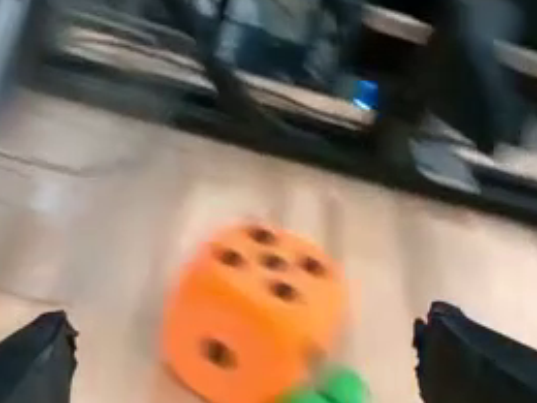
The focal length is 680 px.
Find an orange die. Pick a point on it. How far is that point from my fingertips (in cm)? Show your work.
Where the fingertips would meet: pixel (258, 348), depth: about 10.9 cm
Orange die: pixel (253, 313), depth: about 34.3 cm
Forward = object depth - fingertip depth = 34.3 - 10.9 = 23.4 cm
Right of the fingertips: about 2.0 cm
Down from the fingertips: about 2.2 cm
Distance = sqrt(forward^2 + right^2 + down^2) = sqrt(23.4^2 + 2.0^2 + 2.2^2) = 23.6 cm
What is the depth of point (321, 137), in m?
0.652
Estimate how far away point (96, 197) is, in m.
0.521
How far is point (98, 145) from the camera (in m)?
0.585
